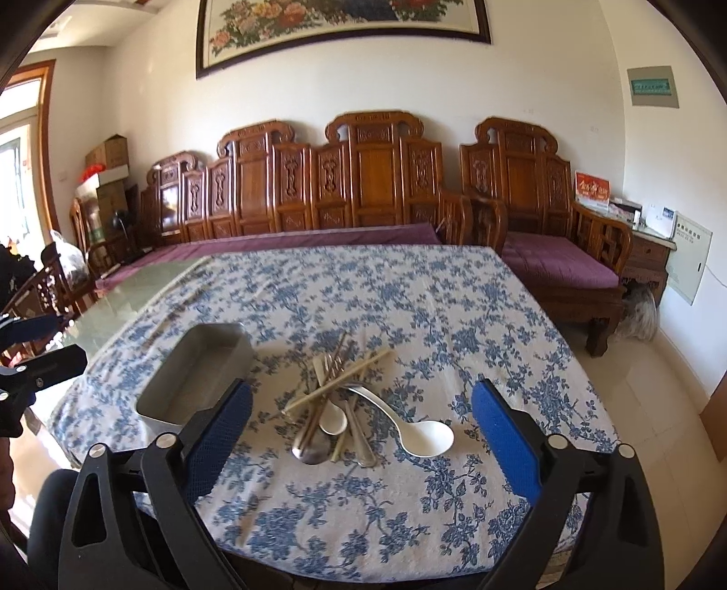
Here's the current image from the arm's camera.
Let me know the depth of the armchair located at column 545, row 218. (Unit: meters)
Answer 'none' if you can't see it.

1.27m

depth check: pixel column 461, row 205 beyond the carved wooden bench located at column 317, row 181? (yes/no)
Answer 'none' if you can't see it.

No

